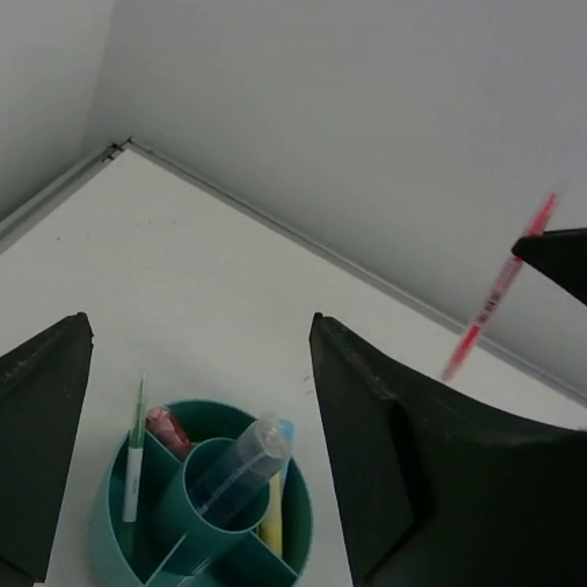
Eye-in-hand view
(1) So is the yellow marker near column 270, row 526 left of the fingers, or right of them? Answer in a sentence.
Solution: From the hand's current position, the yellow marker near column 270, row 526 is to the right.
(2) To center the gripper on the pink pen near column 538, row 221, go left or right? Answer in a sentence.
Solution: To bring the tool in line with the pink pen near column 538, row 221, nudge it right.
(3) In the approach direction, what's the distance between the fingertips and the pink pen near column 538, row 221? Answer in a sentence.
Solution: Along where the gripper points, the separation between its tips and the pink pen near column 538, row 221 is 0.136 m.
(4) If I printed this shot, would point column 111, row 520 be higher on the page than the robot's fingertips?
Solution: No.
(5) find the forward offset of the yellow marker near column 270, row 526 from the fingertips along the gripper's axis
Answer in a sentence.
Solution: Depth-wise, along the approach, the yellow marker near column 270, row 526 lies in front of the fingers by 0.012 m.
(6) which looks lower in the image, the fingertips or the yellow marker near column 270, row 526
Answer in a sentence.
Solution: In the image, the yellow marker near column 270, row 526 appears lower than the fingertips.
